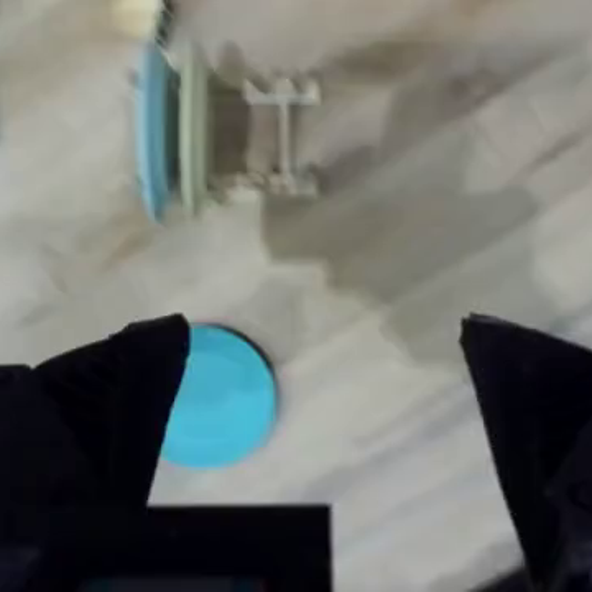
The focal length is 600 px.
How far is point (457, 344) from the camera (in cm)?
45.6
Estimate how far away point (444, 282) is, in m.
0.450
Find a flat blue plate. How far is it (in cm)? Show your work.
Pixel: (217, 395)
Opposite edges: (211, 467), (241, 334)
Span in pixels = √((241 − 211)² + (467 − 334)²) = 136 px
True span ≈ 11.1 cm
Depth = focal length × true span / span in pixels = 600 × 11.1 / 136 = 49.0 cm
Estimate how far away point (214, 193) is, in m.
0.435
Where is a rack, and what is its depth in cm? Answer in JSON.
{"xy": [272, 138], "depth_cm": 43.8}
